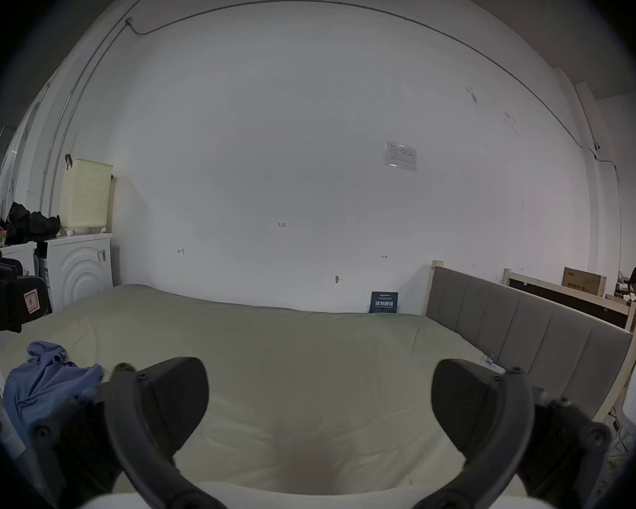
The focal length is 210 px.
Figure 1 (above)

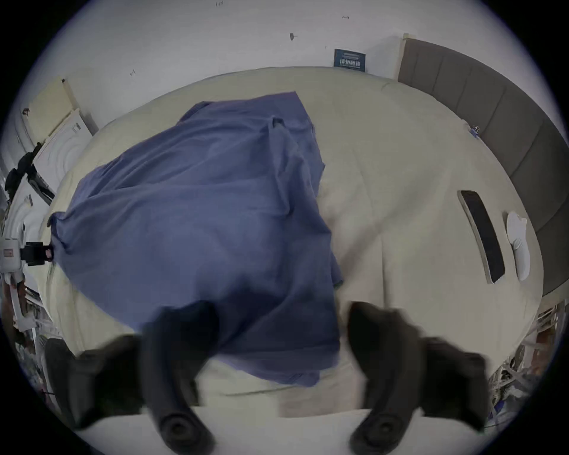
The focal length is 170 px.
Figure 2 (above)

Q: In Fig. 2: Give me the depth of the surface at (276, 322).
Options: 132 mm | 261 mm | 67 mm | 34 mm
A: 132 mm
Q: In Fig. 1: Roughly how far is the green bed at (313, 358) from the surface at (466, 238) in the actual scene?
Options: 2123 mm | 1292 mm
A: 1292 mm
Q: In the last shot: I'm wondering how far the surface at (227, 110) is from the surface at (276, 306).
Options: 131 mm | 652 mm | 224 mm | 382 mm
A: 382 mm
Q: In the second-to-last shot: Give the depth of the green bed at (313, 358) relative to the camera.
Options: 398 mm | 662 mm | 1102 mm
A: 662 mm
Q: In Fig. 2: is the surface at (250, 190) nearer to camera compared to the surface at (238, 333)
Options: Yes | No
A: No
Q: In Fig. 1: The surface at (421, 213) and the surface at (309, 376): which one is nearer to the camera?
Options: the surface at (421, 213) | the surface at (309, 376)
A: the surface at (309, 376)
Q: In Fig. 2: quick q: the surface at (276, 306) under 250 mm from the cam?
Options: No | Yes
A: Yes
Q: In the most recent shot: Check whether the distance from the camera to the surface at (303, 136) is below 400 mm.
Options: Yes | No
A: Yes
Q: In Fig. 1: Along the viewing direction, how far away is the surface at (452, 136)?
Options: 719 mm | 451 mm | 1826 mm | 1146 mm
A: 1146 mm
